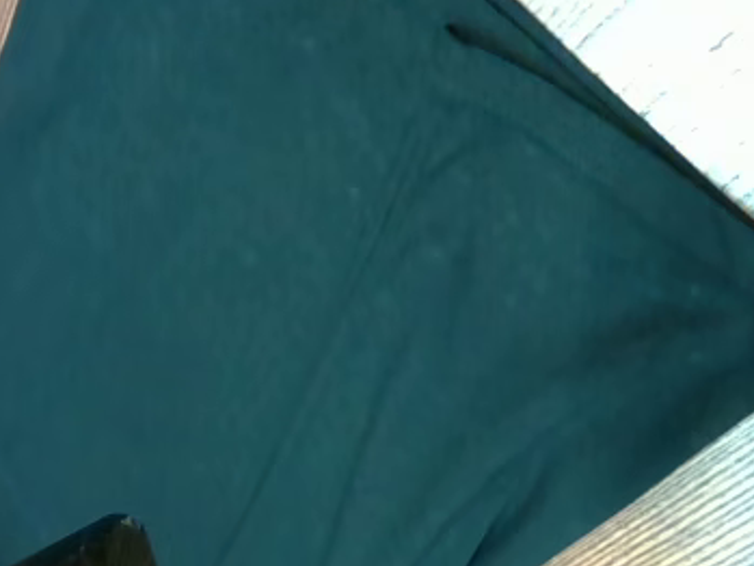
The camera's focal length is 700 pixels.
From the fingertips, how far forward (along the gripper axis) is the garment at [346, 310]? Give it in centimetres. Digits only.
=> 17.3
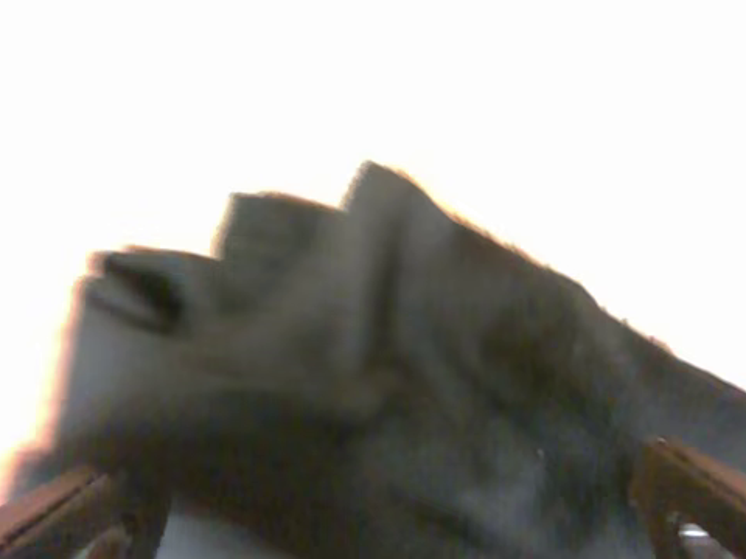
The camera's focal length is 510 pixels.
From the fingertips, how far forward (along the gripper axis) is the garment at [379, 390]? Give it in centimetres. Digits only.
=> 6.5
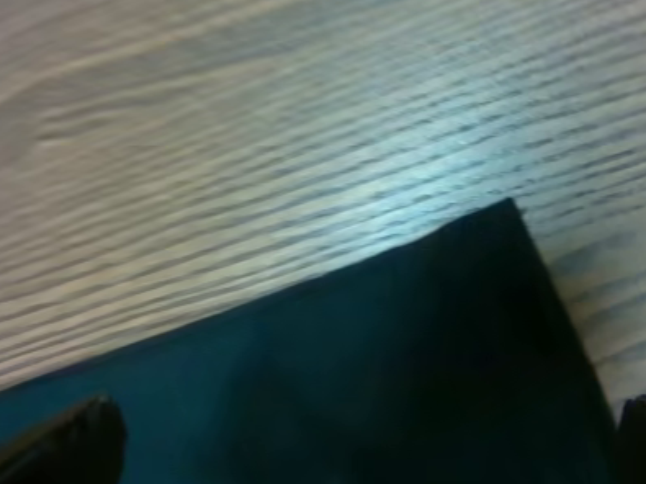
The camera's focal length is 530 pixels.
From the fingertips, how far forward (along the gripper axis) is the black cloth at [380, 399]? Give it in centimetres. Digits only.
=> 4.2
